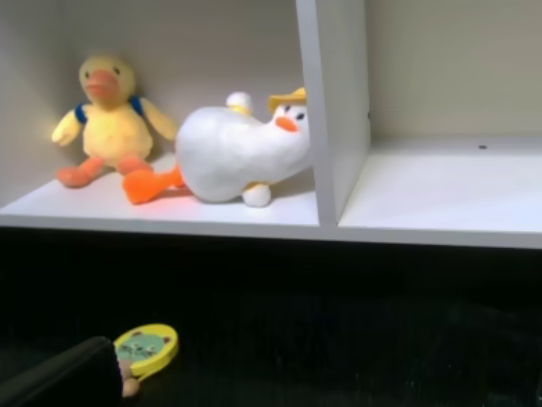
Q: From the tips of the fingers, how far is it to the white duck plush at (239,152)? (in inches) Round it. Format: JSON
A: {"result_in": 10}
Q: gripper pushed 11 inches where it points... still short of the yellow-green paddle toy at (145,350)? Format: JSON
A: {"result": false}
Q: How much reach is still needed along the approach axis to get level with the yellow duck plush at (108,118)? (in inches) Round it. Format: JSON
A: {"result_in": 14}
Q: how to center the jaws on the yellow-green paddle toy at (145,350)? left or right, up or down, how much
(in inches) Round it. Format: JSON Count right and down as positive.
A: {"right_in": -6, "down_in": 7}
Q: how much to nudge the hand left or right for the yellow duck plush at (108,118)
(in inches) Round it. Format: JSON Use signs: + is right.
A: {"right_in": -9}
